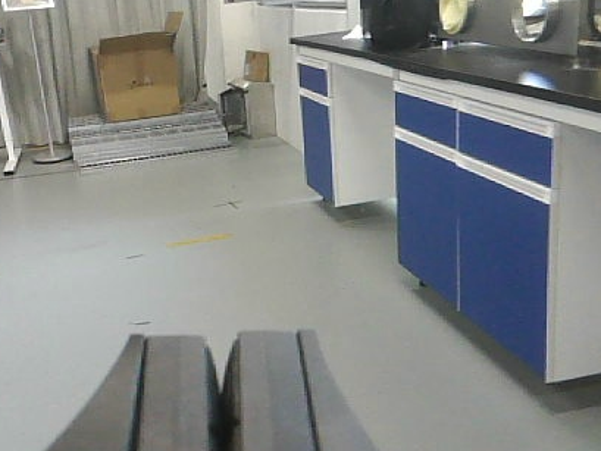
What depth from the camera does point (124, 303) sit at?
7.966 feet

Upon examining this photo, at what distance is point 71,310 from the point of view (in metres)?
2.38

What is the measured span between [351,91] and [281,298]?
944mm

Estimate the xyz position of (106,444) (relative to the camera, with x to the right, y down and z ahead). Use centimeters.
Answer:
(-2.4, 2.7, 8.8)

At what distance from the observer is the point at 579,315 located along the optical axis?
1.69 meters

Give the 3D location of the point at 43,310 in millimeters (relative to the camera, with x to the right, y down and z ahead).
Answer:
(-867, 290, 2391)

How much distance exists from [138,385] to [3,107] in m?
4.71

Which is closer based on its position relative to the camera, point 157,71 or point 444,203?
point 444,203

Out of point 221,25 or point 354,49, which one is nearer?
point 354,49

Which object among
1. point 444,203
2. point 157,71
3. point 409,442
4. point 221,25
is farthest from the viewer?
point 221,25

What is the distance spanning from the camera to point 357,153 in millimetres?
2970

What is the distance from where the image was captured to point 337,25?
11.240 feet

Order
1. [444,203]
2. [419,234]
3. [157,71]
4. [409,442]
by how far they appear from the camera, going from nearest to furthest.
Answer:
[409,442] < [444,203] < [419,234] < [157,71]

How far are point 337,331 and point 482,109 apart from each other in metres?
0.78

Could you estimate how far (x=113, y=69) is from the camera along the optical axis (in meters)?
4.42

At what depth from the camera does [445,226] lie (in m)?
2.08

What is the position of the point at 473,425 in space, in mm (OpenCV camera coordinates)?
(390, 454, 1734)

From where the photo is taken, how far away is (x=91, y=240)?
3.04 metres

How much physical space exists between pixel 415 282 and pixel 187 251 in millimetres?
905

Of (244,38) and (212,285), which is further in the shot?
(244,38)

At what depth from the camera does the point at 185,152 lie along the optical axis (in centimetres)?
447.1

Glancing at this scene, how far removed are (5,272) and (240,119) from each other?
247.7 centimetres

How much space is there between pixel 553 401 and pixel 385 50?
3.775 ft
